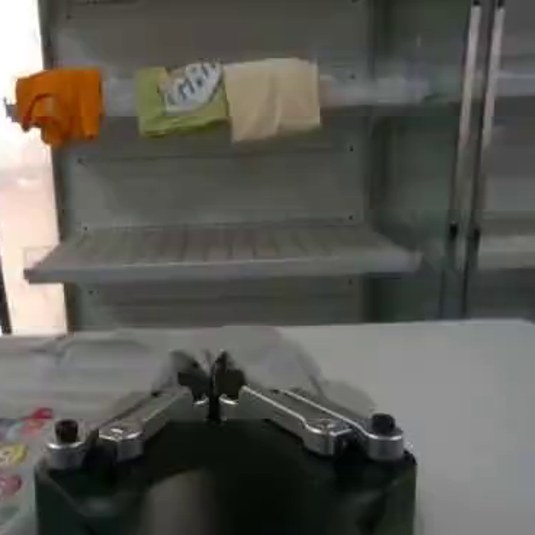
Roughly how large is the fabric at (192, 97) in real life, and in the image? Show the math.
Real size ≈ 18.2 cm
Edges: (137, 104), (224, 94)
Size in the image = √((224 − 137)² + (104 − 94)²) = 88 px
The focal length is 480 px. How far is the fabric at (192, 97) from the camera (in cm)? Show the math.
Depth = focal length × real size / size in the image = 480 × 18.2 / 88 = 99.3 cm
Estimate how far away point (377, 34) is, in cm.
129.7
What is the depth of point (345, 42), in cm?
132.4
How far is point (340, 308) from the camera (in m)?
1.453
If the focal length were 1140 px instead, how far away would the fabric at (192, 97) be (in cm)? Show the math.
Depth = focal length × real size / size in the image = 1140 × 18.2 / 88 = 235.8 cm
